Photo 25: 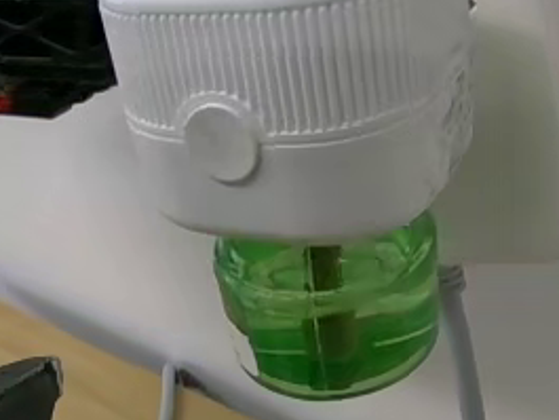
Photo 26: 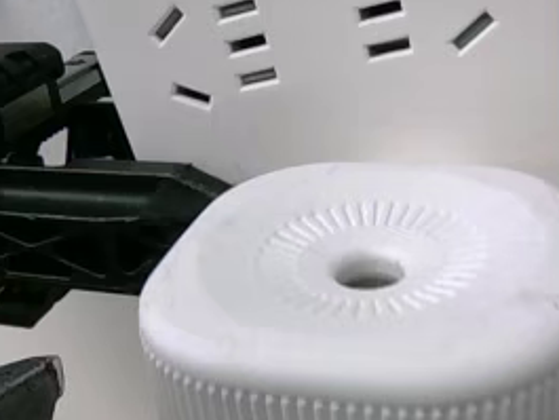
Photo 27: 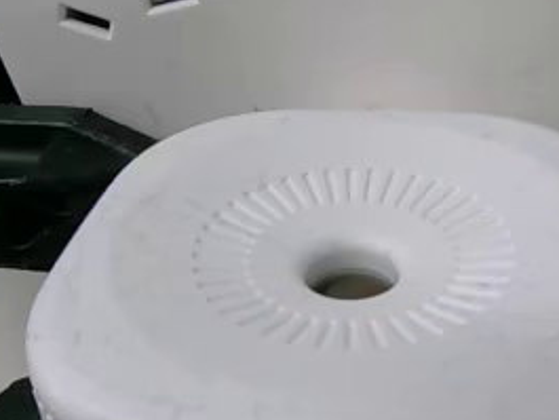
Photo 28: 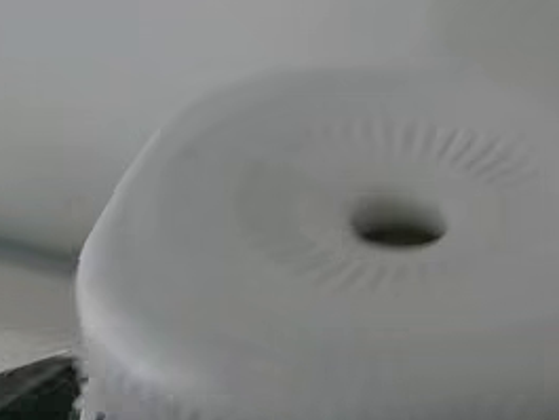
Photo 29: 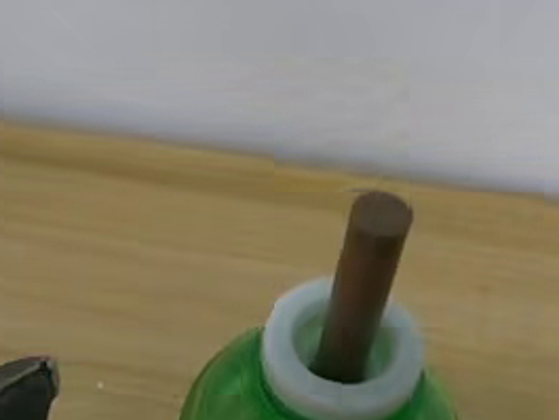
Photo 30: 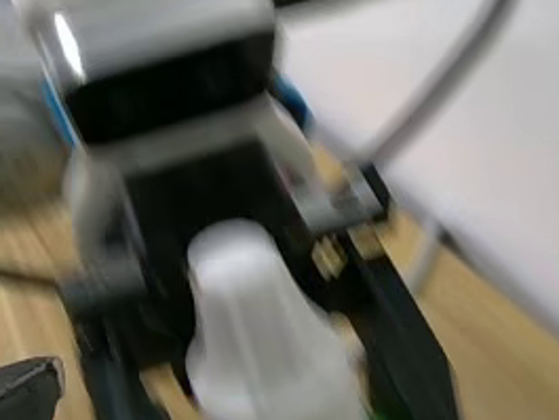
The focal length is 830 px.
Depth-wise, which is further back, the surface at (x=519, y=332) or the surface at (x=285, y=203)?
the surface at (x=519, y=332)
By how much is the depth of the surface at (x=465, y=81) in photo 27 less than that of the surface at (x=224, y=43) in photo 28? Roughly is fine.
4 inches
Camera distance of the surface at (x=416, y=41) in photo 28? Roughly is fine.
roughly 8 inches
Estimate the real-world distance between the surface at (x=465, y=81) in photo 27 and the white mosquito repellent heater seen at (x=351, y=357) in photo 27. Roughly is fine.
roughly 2 inches
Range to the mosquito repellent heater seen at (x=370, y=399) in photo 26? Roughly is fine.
roughly 3 inches
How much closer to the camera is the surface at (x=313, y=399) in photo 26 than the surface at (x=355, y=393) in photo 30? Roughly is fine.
2 inches
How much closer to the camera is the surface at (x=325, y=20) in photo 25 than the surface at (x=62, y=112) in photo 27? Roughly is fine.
1 inch
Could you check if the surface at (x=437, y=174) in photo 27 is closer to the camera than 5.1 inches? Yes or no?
yes
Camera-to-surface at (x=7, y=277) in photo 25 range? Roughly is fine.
roughly 25 inches
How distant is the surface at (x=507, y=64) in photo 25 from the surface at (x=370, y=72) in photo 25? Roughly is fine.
roughly 3 inches
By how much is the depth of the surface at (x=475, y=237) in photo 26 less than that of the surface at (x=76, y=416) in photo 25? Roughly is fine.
15 inches
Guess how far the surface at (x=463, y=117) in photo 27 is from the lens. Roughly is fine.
roughly 4 inches
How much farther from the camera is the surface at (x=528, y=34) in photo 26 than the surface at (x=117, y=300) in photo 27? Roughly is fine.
2 inches
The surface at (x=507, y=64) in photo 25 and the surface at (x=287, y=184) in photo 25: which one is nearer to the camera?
the surface at (x=287, y=184) in photo 25
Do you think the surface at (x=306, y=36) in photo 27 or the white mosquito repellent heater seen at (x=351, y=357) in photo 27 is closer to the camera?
the white mosquito repellent heater seen at (x=351, y=357) in photo 27
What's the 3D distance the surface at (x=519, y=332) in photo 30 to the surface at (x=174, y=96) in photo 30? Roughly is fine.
roughly 12 inches
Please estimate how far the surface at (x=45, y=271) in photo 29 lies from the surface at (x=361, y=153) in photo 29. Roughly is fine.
roughly 3 inches
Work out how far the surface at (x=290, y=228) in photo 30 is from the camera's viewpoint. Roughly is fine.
roughly 7 inches
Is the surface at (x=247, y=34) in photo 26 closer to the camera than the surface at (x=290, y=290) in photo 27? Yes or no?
no
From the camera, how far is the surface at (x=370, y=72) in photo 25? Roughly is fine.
roughly 4 inches
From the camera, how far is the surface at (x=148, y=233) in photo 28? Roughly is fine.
roughly 3 inches
